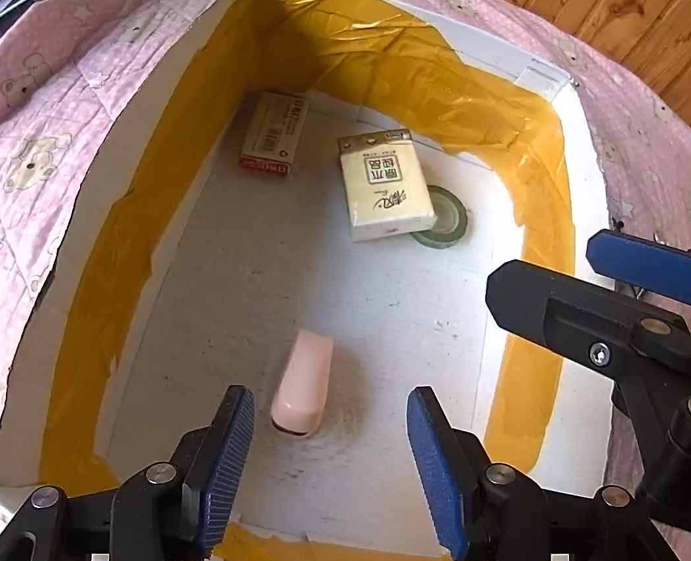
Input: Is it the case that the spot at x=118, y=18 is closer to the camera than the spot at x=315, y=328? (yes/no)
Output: no
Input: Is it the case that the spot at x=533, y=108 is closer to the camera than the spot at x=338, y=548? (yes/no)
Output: no
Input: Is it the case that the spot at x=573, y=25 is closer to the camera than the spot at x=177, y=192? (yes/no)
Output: no
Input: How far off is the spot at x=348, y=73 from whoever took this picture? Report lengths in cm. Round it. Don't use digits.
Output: twenty-seven centimetres
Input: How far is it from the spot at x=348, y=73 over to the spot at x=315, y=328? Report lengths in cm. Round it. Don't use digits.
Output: eighteen centimetres
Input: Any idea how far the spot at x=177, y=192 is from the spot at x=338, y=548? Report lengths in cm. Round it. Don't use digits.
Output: twenty-three centimetres
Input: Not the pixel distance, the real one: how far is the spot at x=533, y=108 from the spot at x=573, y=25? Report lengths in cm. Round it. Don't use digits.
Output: forty centimetres
